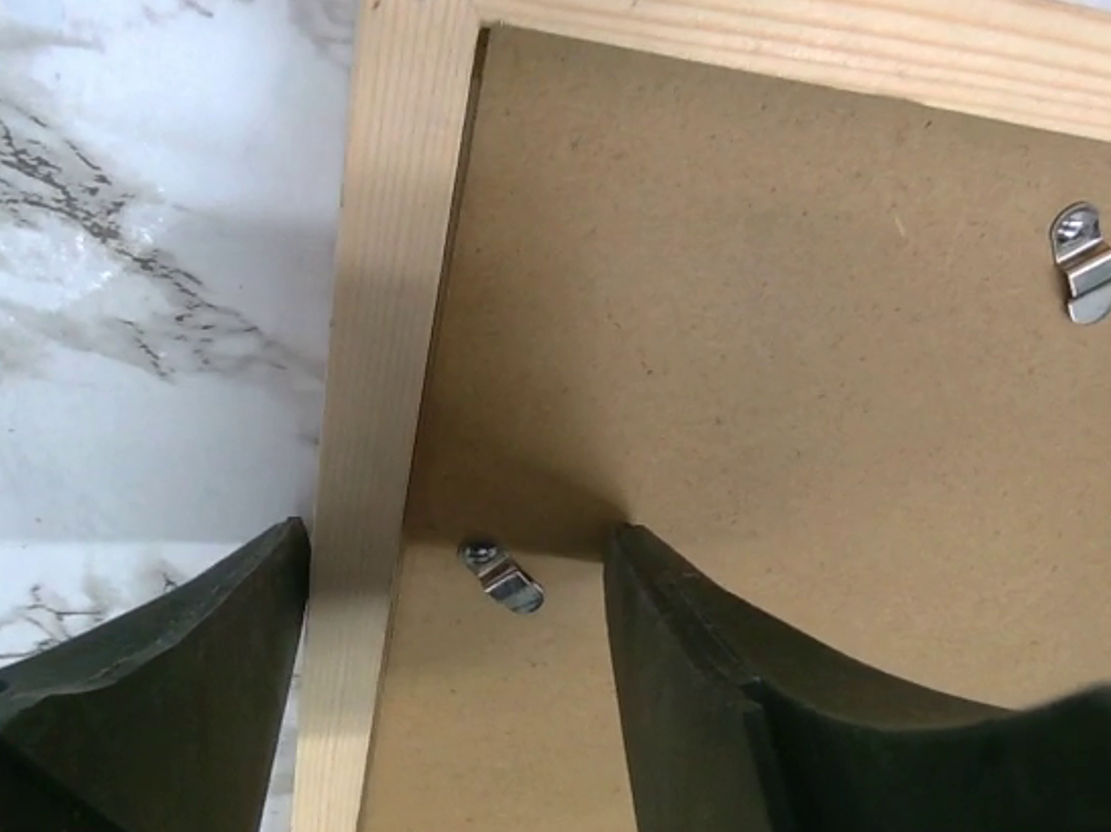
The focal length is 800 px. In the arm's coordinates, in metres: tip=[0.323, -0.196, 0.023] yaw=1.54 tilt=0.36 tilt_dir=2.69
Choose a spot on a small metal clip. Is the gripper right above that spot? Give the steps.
Small metal clip: pixel (501, 578)
Spot straight below the gripper: (457, 523)
Gap right in the picture ≈ 0.008 m
Gap up in the picture ≈ -0.015 m
Picture right, in the arm's axes = (cos(yaw), sin(yaw)) = (cos(1.54), sin(1.54)) = (0.031, 1.000)
Picture up, in the arm's axes = (-sin(yaw), cos(yaw)) = (-1.000, 0.031)
Move = gap right × picture right + gap up × picture up = 0.008 × (0.031, 1.000) + (-0.015) × (-1.000, 0.031) = (0.015, 0.008) m
Goal = tip + move = (0.323, -0.196) + (0.015, 0.008) = (0.338, -0.188) m
Distance to move = √(0.015² + 0.008²) = 0.017 m
Lined up (within 0.02 m)? 0.017 < 0.02, so yes
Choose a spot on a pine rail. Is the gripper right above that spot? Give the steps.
Pine rail: pixel (373, 354)
Spot straight below the gripper: (457, 523)
Gap right in the picture ≈ -0.013 m
Gap up in the picture ≈ 0.038 m
Picture right, in the arm's axes = (cos(yaw), sin(yaw)) = (cos(1.54), sin(1.54)) = (0.031, 1.000)
Picture up, in the arm's axes = (-sin(yaw), cos(yaw)) = (-1.000, 0.031)
Move = gap right × picture right + gap up × picture up = -0.013 × (0.031, 1.000) + 0.038 × (-1.000, 0.031) = (-0.038, -0.012) m
Goal = tip + move = (0.323, -0.196) + (-0.038, -0.012) = (0.285, -0.208) m
Distance to move = √((-0.038)² + (-0.012)²) = 0.040 m
Lined up (within 0.02 m)? 0.040 ≥ 0.02, so no
